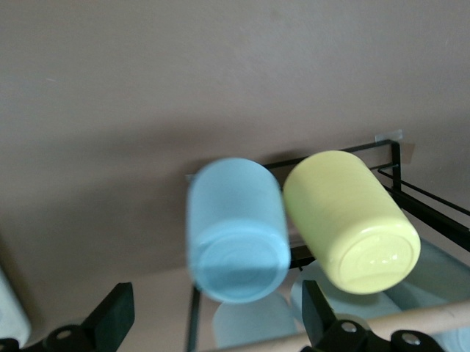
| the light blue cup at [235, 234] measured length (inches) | 4.2 |
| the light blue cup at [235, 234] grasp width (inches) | 2.6 |
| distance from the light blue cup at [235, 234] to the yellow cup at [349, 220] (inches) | 2.6 |
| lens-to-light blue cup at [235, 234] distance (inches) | 6.7 |
